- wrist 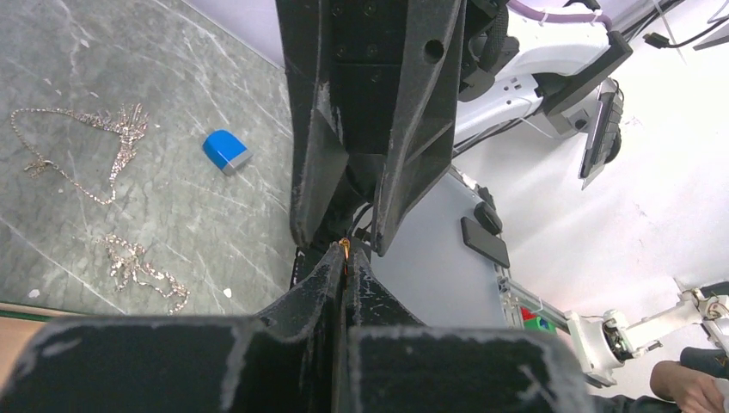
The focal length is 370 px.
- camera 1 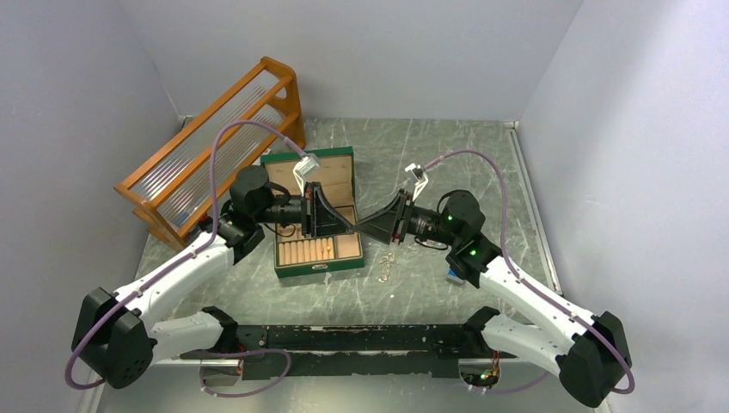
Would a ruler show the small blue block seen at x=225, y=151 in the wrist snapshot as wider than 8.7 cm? No
